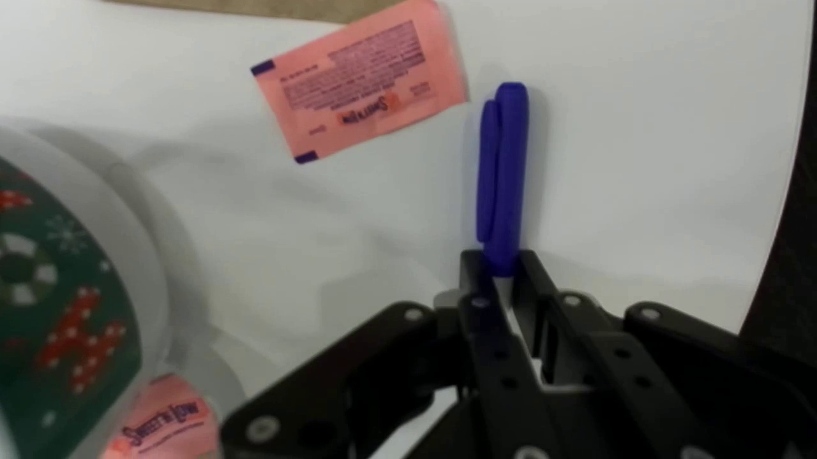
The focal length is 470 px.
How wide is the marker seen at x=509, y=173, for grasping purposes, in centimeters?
1.5 centimeters.

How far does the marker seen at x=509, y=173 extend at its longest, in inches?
2.5 inches.

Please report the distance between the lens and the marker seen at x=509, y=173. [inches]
5.8 inches.

